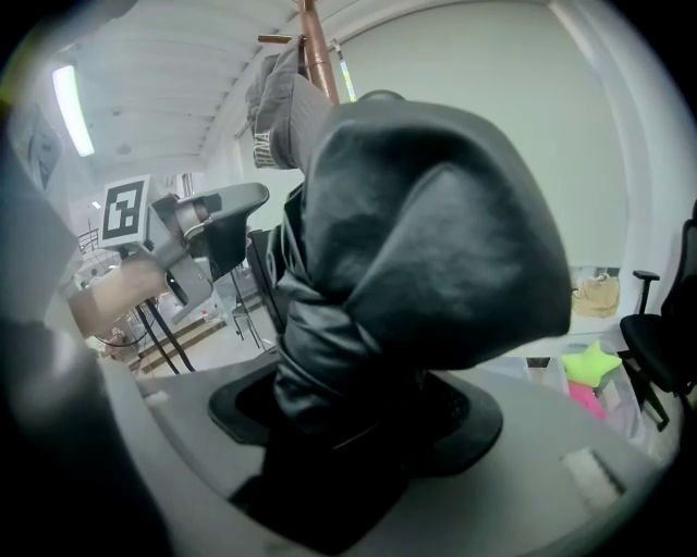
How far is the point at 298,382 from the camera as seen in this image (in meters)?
0.072

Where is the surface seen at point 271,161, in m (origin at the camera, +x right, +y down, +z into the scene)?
(-0.099, -0.144, 0.170)

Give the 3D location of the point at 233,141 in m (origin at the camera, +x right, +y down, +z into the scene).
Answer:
(-1.449, -1.667, 1.440)

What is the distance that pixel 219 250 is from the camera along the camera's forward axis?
16.1 centimetres

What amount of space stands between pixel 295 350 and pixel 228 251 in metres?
0.166

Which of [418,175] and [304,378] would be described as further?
[304,378]

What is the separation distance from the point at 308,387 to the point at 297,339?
0.98 inches

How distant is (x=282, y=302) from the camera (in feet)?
2.629

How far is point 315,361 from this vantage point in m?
0.073

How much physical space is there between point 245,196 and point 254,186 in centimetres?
1.7

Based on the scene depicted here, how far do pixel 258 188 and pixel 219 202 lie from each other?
49mm

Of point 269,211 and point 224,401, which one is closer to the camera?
point 224,401

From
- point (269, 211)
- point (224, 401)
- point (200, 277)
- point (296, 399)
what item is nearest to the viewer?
point (224, 401)

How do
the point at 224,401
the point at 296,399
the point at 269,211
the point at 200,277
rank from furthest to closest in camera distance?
the point at 269,211 → the point at 200,277 → the point at 296,399 → the point at 224,401

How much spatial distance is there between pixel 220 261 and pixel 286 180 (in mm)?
1451

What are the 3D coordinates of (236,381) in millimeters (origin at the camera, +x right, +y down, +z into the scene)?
(-54, 50, 61)

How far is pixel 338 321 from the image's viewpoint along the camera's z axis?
0.074 metres

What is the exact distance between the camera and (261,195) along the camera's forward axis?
0.168m

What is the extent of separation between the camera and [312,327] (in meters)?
0.074

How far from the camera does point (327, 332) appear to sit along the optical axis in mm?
72

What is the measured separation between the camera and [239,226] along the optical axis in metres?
0.169

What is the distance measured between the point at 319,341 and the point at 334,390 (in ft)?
0.090

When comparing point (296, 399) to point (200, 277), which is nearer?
point (296, 399)
